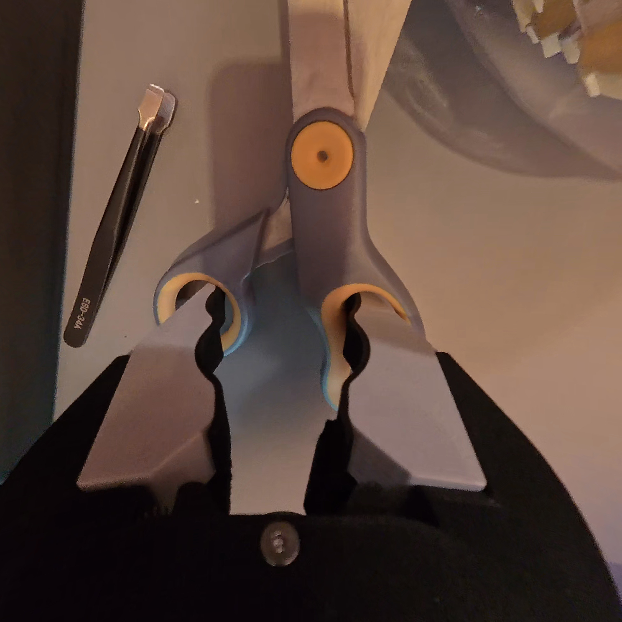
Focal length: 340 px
Can you tell me which is farther away, point (189,387) or point (524,168)?
=> Point (524,168) sits farther back.
Is point (383,418) nearer to the point the photo was taken from than point (539,382)?
=> yes
does the camera sit more than 7in from point (331,371)
=> no
closer to camera: point (298,564) or point (302,328)?
=> It's point (298,564).
Determine the distance from point (331,371) to point (302,328). Use inches.
=> roughly 1.6in
